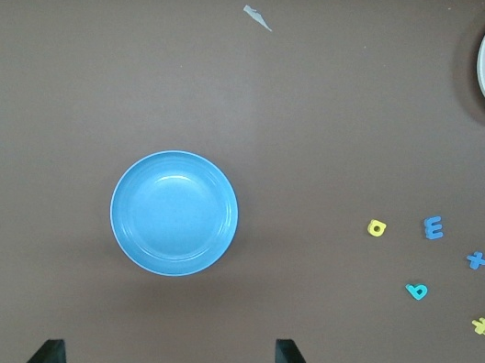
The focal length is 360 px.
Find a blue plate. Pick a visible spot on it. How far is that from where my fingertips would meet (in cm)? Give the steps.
Where the fingertips would meet: at (171, 347), depth ≈ 16.4 cm
Blue plate: at (174, 214), depth ≈ 57.3 cm
Ahead = object depth - fingertip depth = 57.3 - 16.4 = 40.9 cm
Right of the fingertips ≈ -2.2 cm
Down from the fingertips ≈ -6.1 cm
Straight-line distance = sqrt(ahead^2 + right^2 + down^2) = sqrt(40.9^2 + (-2.2)^2 + (-6.1)^2) = 41.4 cm
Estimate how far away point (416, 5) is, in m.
0.54
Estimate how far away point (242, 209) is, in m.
0.58
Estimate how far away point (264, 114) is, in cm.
55.9
